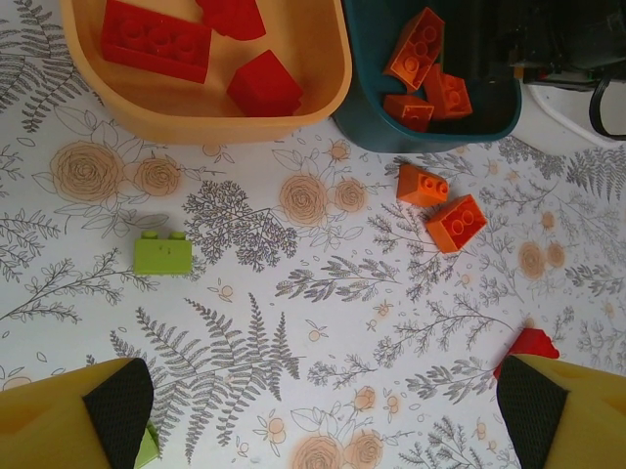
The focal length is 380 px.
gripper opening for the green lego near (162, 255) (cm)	2.1
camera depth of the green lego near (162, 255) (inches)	8.7
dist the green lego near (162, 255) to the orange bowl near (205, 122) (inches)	3.1
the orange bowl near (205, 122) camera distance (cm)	20.6
